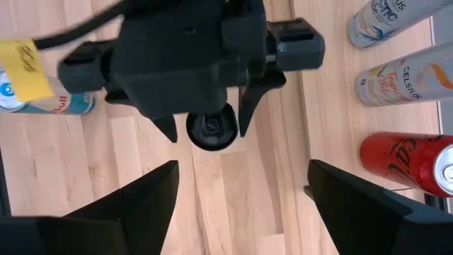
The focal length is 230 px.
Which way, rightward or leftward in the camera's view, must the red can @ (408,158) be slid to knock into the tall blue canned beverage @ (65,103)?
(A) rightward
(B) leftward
(B) leftward

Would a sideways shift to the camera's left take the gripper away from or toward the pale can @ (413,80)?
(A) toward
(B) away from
(B) away from

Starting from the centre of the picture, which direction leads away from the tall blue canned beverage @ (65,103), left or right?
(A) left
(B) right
(B) right

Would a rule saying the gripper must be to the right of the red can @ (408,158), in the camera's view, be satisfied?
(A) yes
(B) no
(B) no

